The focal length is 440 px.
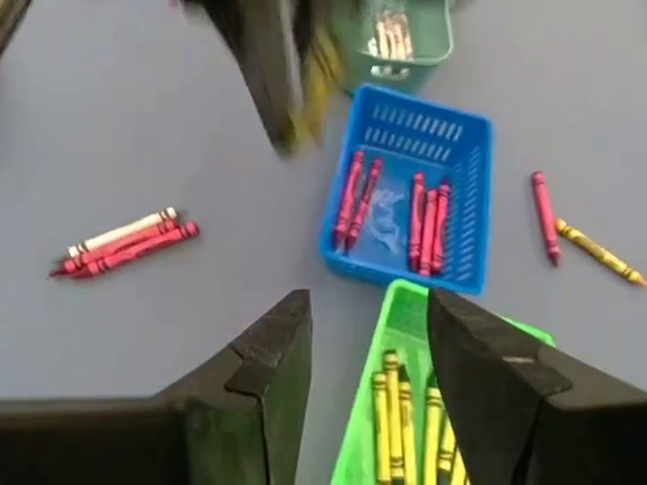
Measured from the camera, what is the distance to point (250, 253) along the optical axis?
332mm

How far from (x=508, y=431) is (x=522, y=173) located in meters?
0.381

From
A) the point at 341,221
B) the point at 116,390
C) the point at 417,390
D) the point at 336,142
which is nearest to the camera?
the point at 116,390

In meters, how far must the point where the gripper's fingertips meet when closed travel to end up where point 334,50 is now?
0.088

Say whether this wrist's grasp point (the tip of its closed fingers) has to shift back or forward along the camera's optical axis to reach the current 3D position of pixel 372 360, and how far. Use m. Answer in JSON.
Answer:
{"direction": "forward", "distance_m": 0.147}

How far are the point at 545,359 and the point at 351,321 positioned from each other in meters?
0.257

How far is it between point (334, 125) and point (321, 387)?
22.4 cm

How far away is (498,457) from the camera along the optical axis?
7.1cm

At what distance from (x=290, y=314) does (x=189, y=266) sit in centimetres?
25.0

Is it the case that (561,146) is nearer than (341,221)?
No

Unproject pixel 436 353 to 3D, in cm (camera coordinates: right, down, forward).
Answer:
(2.5, 2.5, 9.7)

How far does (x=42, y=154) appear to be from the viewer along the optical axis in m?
0.341

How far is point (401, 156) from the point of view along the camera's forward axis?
38.6 cm

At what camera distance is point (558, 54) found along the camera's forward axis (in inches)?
18.82

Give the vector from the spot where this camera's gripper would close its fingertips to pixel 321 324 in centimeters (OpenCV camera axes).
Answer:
(-1.3, 4.1, 20.9)

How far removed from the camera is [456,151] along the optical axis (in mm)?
371

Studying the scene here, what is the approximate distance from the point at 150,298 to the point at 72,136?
0.155 meters

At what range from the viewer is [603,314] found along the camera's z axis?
1.164 ft

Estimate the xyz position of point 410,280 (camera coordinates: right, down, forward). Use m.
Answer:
(0.056, 0.025, 0.282)

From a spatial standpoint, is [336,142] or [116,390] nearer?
[116,390]

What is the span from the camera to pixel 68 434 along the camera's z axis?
35mm

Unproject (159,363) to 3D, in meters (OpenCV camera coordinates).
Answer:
(-0.109, 0.080, 0.291)

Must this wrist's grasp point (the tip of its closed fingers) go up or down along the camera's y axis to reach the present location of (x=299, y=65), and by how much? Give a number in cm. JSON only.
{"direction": "up", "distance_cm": 7.4}

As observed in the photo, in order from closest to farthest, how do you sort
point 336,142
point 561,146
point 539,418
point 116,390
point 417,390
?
point 539,418, point 116,390, point 417,390, point 336,142, point 561,146

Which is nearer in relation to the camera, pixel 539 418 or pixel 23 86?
pixel 539 418

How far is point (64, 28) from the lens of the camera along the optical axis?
39.4cm

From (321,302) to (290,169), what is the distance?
4.62 inches
